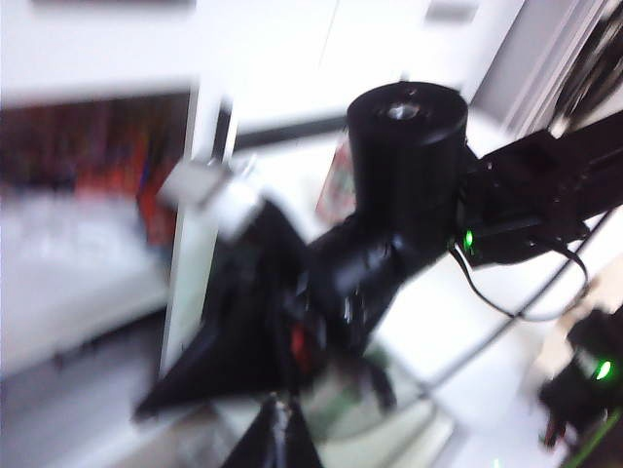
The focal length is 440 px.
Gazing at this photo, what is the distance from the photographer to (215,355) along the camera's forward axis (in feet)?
0.761

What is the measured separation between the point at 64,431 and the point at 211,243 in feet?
2.113

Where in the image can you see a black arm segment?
[404, 166]

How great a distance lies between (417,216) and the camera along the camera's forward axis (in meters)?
0.249

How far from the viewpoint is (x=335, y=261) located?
0.247 metres

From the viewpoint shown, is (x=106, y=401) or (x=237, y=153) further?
(x=106, y=401)

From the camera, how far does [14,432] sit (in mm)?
984

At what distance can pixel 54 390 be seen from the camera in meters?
1.075

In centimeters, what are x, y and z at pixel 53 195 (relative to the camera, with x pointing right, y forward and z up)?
(-56.0, 93.3, 8.3)

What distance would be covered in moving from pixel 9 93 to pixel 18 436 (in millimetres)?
910

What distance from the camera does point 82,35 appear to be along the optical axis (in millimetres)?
409

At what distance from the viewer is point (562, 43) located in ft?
3.360

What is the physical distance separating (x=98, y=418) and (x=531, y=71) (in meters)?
1.329

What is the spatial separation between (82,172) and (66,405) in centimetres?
56.0

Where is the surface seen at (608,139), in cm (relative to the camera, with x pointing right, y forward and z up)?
(17.6, 27.0, 5.8)

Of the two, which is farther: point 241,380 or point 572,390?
point 572,390

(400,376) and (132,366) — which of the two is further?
(132,366)

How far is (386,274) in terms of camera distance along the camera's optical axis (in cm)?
26.3
